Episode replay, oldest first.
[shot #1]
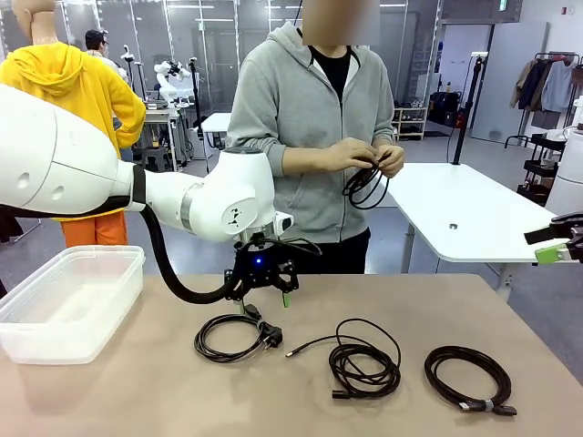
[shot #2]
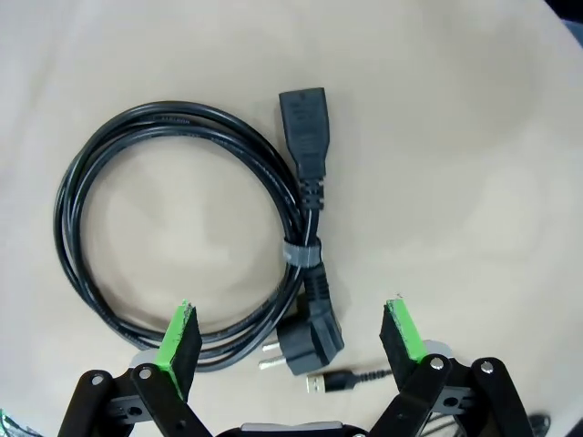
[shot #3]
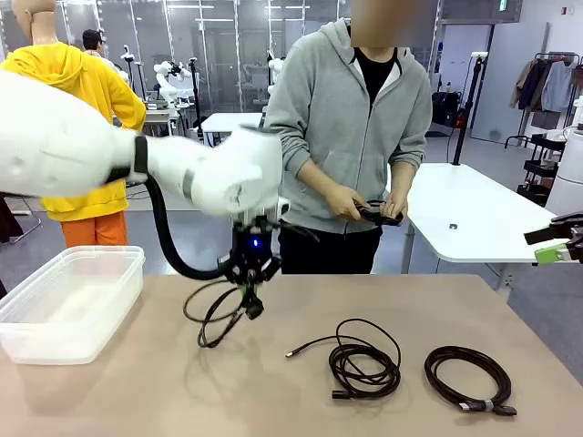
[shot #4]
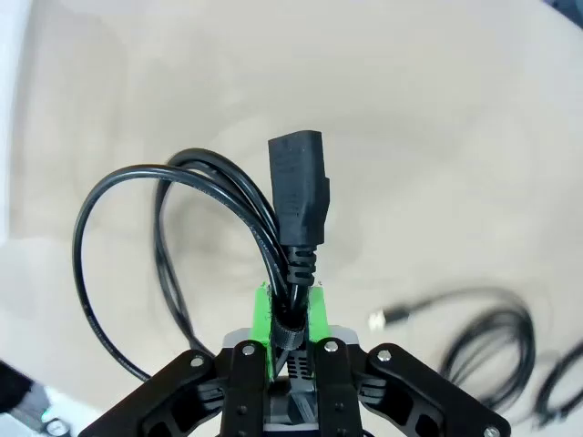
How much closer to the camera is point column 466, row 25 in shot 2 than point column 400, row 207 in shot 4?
95 millimeters

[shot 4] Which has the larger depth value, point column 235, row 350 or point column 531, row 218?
point column 531, row 218

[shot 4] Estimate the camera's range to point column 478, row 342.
284 millimeters

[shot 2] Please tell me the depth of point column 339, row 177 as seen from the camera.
180 millimeters

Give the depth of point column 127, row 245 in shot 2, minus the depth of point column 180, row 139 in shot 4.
-60 millimeters

